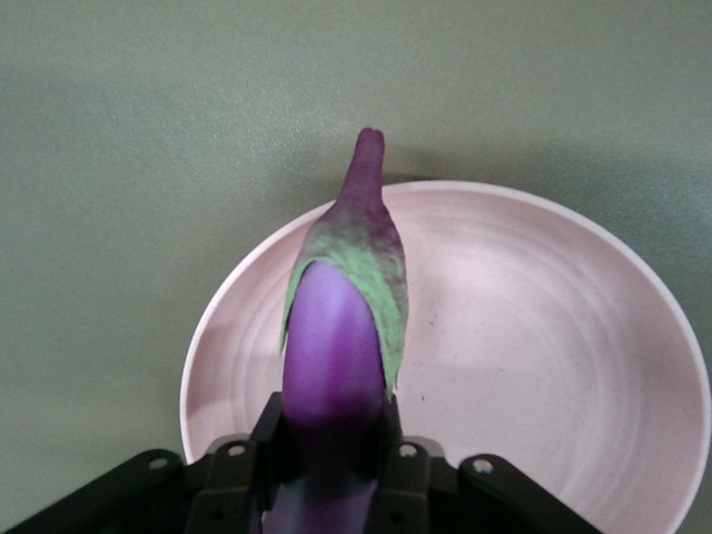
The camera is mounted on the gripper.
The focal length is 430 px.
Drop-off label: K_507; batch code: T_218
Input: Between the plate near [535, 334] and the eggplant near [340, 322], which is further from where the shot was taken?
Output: the plate
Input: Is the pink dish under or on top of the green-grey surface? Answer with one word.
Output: On
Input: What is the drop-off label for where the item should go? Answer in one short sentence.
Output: The drop-off label is K_507.
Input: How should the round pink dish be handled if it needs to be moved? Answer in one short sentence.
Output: Grip it gently by the rim and keep it level.
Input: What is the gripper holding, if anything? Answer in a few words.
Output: A purple eggplant
